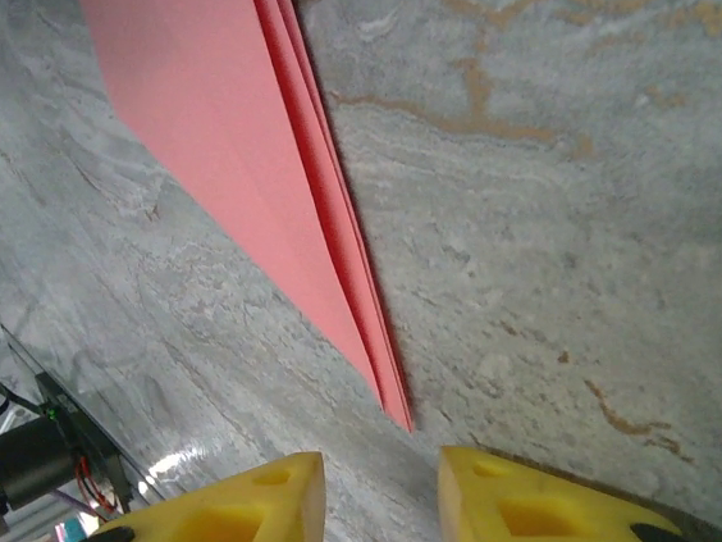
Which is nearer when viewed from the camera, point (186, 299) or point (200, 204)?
point (200, 204)

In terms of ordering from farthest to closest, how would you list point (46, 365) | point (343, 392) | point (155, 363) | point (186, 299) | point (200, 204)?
point (46, 365) > point (155, 363) > point (186, 299) > point (200, 204) > point (343, 392)

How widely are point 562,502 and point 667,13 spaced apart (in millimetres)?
63

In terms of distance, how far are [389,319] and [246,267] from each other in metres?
0.05

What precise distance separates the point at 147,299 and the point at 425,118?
0.16m

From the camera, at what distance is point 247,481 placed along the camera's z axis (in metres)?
0.08

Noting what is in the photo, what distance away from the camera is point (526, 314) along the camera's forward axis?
0.250ft

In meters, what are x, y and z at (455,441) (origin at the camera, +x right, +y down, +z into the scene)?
(0.019, 0.034, 0.098)

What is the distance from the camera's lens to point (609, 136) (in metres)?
0.06

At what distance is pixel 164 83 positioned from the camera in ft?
0.44

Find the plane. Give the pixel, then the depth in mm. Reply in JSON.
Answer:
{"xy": [222, 142], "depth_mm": 123}

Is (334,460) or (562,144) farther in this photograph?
(334,460)

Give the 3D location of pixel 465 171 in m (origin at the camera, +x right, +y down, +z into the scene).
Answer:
(0.016, -0.015, 0.077)

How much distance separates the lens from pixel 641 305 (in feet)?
0.21

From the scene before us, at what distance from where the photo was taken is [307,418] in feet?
0.45

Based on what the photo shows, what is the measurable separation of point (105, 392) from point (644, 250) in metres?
0.34

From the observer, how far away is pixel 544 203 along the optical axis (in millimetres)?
69

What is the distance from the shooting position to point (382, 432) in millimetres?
115
